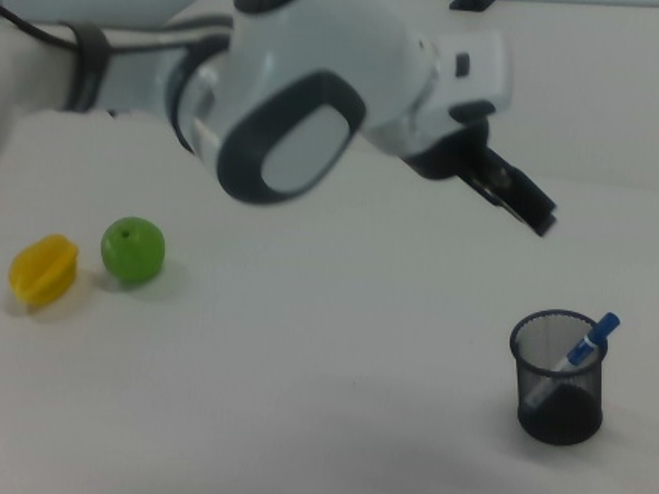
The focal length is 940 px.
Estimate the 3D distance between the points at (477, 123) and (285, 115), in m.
0.188
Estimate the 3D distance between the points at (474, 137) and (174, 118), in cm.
23.0
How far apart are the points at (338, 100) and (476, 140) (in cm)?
15.4
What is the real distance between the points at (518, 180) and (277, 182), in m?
0.206
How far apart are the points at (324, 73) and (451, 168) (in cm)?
16.5
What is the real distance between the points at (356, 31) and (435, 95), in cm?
8.9
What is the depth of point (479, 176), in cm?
75.3
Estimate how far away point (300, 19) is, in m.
0.595
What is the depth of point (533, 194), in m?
0.747
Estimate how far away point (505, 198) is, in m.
0.735
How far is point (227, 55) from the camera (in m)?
0.626
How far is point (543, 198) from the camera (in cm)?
75.3
